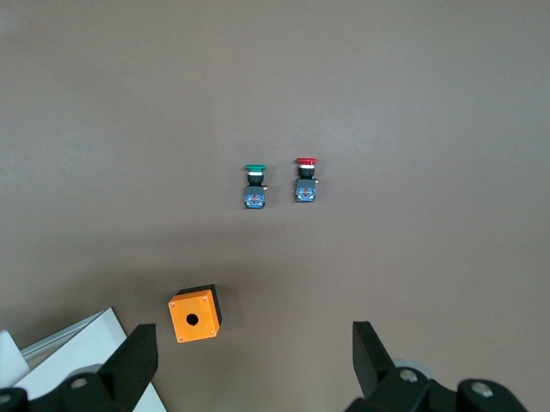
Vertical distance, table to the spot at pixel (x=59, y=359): 6.8 inches.
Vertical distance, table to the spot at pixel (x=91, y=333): 3.5 inches.
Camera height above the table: 24.4 inches.
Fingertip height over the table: 18.3 inches.
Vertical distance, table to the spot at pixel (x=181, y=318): 2.5 inches.
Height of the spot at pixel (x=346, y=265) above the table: 0.0 inches.
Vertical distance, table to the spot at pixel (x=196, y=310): 2.5 inches.
